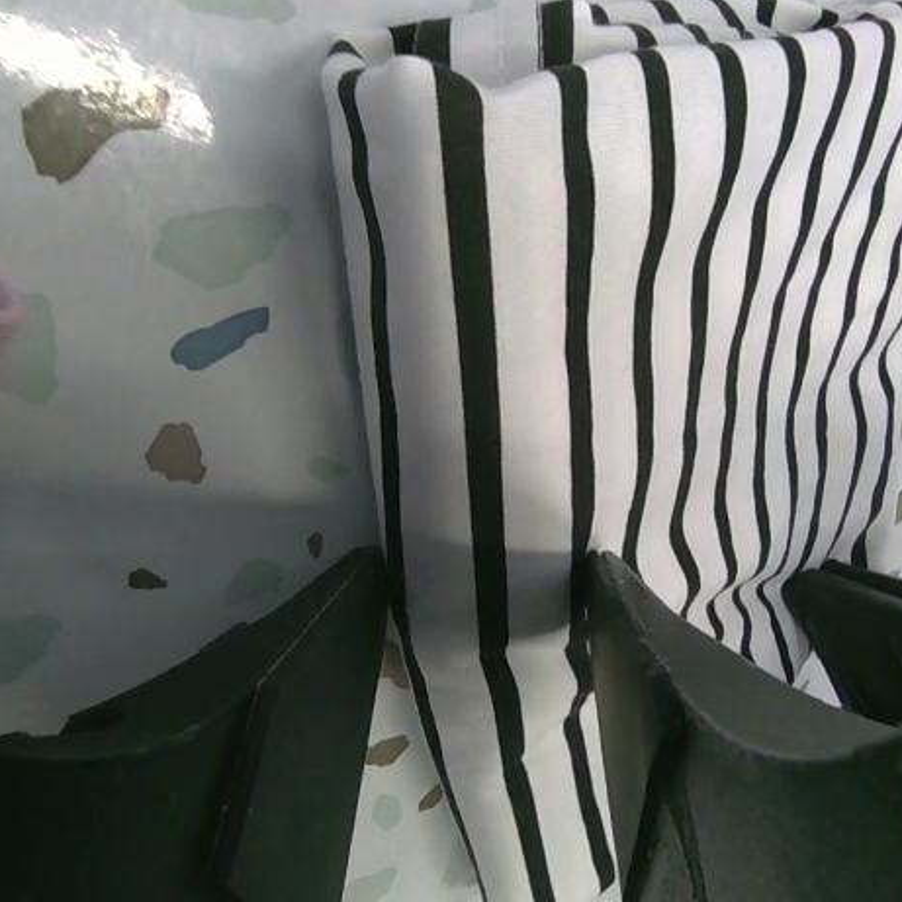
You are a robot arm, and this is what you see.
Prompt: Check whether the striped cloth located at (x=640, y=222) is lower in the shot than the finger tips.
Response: No.

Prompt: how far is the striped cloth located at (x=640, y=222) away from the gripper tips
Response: 7.0 cm away.

